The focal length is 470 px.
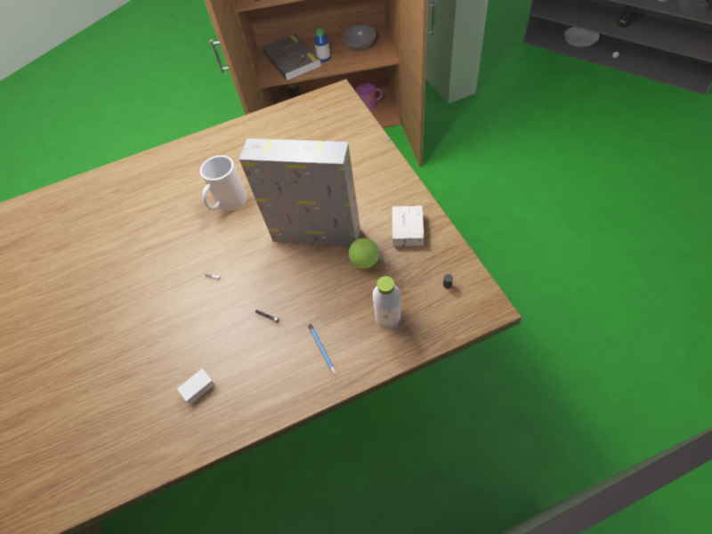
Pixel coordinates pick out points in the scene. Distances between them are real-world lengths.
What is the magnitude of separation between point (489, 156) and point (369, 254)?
48.97 inches

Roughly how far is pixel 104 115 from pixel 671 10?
2.633 metres

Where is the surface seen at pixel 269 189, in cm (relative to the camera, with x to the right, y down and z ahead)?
(-16.8, -15.1, 91.1)

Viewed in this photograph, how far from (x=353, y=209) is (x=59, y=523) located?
75.2 centimetres

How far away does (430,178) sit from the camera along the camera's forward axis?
195.4 cm

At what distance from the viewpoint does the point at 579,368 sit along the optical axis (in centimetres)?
146.2

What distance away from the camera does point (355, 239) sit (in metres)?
1.009

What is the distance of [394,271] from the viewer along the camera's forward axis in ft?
3.253

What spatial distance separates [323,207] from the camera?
93.4cm

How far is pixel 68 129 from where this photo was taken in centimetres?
236.5

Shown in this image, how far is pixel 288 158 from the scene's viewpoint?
2.762 ft

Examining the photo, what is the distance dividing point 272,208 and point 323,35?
120.4cm

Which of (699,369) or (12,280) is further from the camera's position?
(699,369)

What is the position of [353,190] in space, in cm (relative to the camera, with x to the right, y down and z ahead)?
(-0.4, -15.4, 94.2)

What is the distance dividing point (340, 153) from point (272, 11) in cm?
142.5

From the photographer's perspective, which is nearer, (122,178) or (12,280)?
(12,280)

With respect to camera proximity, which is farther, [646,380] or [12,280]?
[646,380]

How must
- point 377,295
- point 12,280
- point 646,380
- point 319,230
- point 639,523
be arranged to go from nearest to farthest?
point 377,295, point 319,230, point 12,280, point 639,523, point 646,380

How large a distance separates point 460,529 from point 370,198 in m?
0.908

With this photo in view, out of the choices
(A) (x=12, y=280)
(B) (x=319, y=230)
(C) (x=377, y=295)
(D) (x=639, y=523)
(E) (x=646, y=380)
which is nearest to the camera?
(C) (x=377, y=295)

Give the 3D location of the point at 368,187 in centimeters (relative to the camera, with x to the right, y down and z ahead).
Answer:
(2.9, -19.1, 112.9)

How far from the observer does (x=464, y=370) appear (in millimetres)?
1494

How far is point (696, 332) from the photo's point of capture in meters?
1.490
